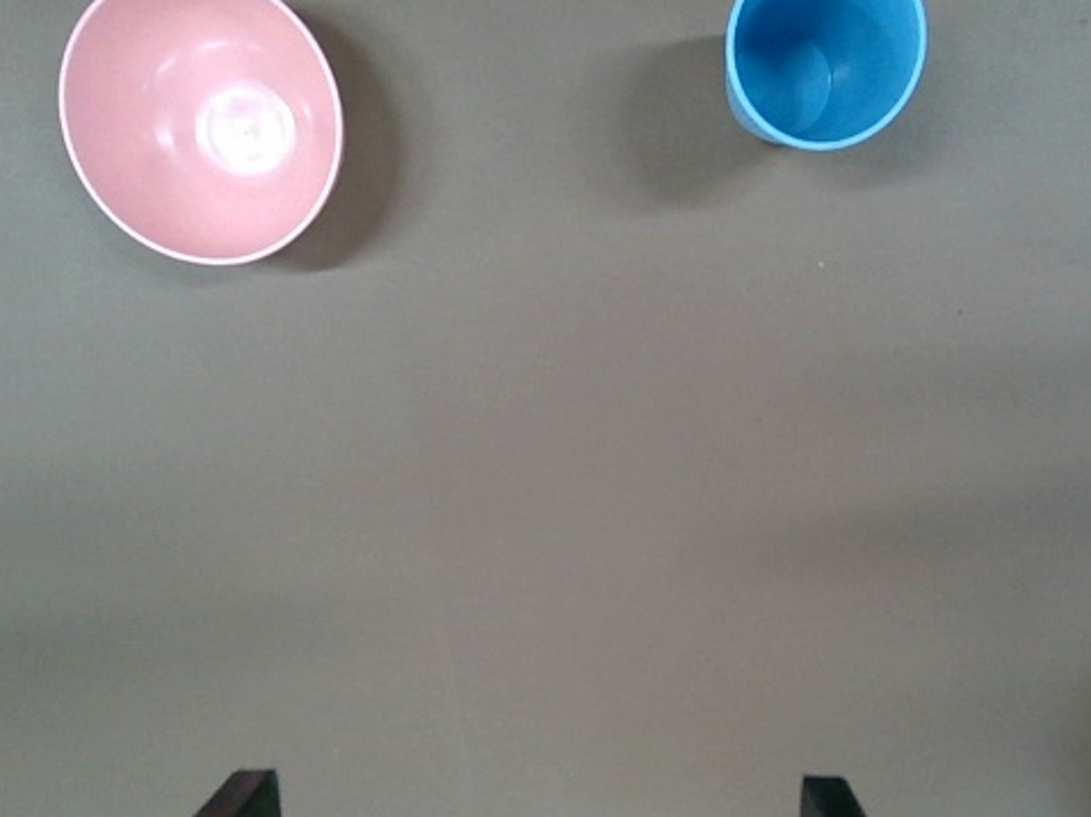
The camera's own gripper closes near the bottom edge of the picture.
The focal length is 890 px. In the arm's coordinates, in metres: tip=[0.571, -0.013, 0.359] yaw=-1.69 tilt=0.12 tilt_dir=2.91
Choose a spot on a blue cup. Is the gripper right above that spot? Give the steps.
Blue cup: at (827, 23)
Going straight down, the gripper lands at: (591, 432)
Error right in the image ≈ 0.122 m
Error up in the image ≈ 0.210 m
Image right, in the arm's axes = (cos(yaw), sin(yaw)) = (cos(-1.69), sin(-1.69)) = (-0.119, -0.993)
Image up, in the arm's axes = (-sin(yaw), cos(yaw)) = (0.993, -0.119)
Move = error right × image right + error up × image up = 0.122 × (-0.119, -0.993) + 0.210 × (0.993, -0.119) = (0.194, -0.146) m
Goal = tip + move = (0.571, -0.013) + (0.194, -0.146) = (0.765, -0.159) m
Length of the move = √(0.194² + (-0.146)²) = 0.243 m
Lined up (within 0.02 m)? 0.243 ≥ 0.02, so no
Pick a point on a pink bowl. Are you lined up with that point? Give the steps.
Pink bowl: at (199, 94)
Going straight down, the gripper lands at: (591, 432)
Error right in the image ≈ -0.198 m
Error up in the image ≈ 0.186 m
Image right, in the arm's axes = (cos(yaw), sin(yaw)) = (cos(-1.69), sin(-1.69)) = (-0.119, -0.993)
Image up, in the arm's axes = (-sin(yaw), cos(yaw)) = (0.993, -0.119)
Move = error right × image right + error up × image up = -0.198 × (-0.119, -0.993) + 0.186 × (0.993, -0.119) = (0.208, 0.174) m
Goal = tip + move = (0.571, -0.013) + (0.208, 0.174) = (0.779, 0.161) m
Length of the move = √(0.208² + 0.174²) = 0.271 m
Lined up (within 0.02 m)? 0.271 ≥ 0.02, so no
